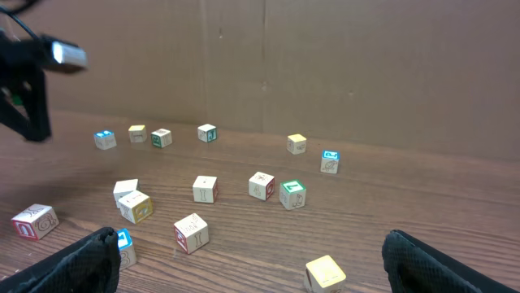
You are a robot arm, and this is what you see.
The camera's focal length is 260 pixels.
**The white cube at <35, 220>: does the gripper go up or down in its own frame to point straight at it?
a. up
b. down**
b

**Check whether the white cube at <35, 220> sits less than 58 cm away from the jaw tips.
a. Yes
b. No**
a

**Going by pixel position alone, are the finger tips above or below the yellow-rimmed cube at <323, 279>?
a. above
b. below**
a

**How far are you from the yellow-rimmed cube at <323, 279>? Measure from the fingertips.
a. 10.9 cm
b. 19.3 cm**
b

